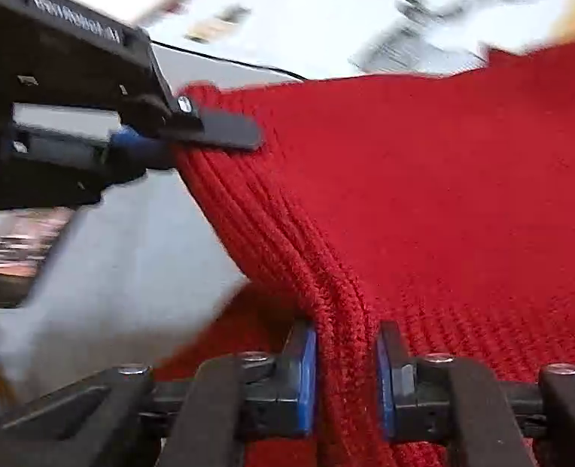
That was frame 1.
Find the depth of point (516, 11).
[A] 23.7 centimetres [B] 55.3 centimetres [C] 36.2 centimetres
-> B
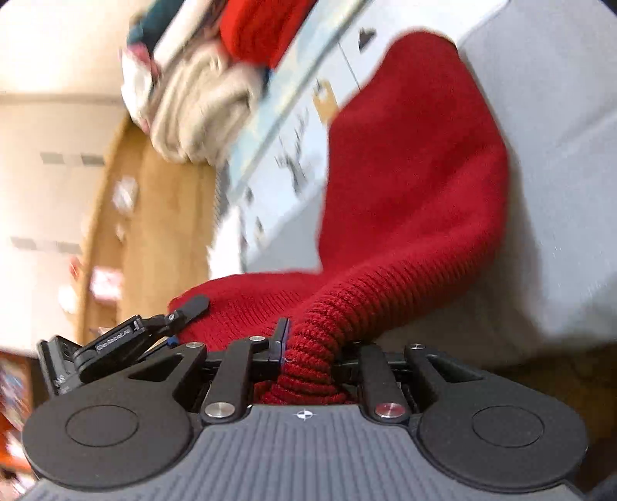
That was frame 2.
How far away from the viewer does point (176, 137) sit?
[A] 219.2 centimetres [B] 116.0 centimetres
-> B
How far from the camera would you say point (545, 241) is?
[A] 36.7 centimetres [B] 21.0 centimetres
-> B
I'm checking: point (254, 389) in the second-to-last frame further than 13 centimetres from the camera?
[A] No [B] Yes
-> A
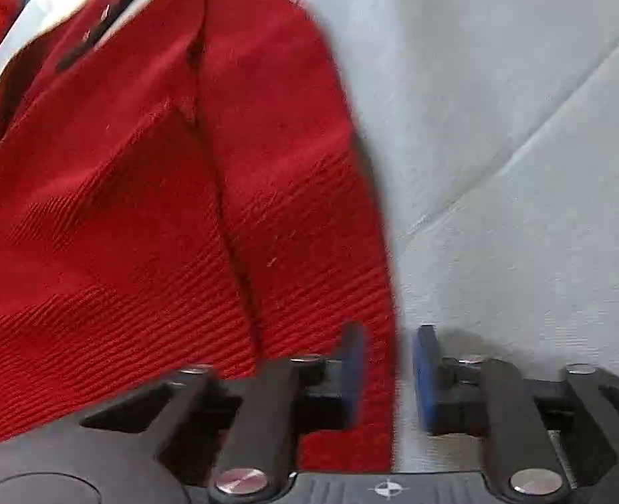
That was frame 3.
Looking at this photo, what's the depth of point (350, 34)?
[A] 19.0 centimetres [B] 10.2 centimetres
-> A
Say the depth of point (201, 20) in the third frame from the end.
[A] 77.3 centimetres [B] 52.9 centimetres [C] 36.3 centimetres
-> A
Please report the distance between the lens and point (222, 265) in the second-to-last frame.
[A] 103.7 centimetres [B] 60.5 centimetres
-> A
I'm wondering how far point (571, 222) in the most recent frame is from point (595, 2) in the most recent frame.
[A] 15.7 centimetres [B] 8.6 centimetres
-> B
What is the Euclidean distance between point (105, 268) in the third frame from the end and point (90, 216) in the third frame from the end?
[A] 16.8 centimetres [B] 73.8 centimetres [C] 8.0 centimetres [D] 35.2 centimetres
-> C
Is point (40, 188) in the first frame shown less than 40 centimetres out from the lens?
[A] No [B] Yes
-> B
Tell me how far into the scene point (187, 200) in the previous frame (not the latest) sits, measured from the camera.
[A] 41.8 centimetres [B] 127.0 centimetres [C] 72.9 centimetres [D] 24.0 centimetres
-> B
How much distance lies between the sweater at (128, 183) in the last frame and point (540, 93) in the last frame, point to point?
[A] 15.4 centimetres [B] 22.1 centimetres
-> A
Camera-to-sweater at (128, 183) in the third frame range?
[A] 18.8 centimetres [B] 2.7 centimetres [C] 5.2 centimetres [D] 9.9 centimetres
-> A
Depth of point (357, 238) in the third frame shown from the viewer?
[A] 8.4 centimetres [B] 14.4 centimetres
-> B
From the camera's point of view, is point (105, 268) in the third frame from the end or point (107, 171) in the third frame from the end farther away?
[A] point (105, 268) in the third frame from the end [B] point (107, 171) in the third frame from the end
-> A
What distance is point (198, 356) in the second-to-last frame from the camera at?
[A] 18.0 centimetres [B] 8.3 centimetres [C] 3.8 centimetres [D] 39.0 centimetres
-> B
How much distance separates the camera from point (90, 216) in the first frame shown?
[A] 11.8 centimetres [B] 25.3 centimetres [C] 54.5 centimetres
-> C
